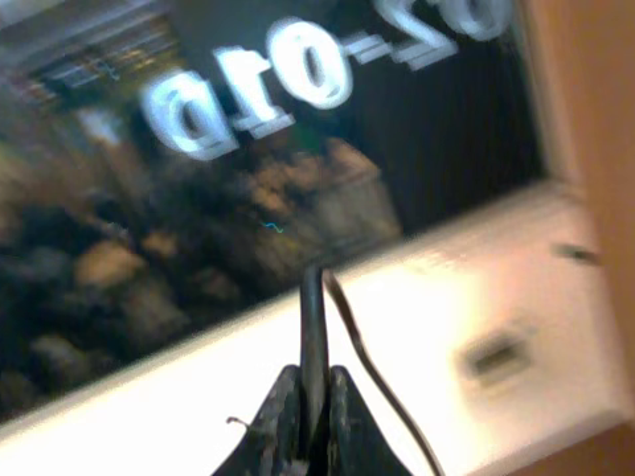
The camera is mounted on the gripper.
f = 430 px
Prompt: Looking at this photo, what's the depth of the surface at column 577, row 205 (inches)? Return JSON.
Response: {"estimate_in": 22.6}

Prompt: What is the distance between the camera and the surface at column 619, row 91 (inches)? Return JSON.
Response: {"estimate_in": 17.8}

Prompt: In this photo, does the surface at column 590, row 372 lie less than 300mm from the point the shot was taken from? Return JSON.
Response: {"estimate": false}

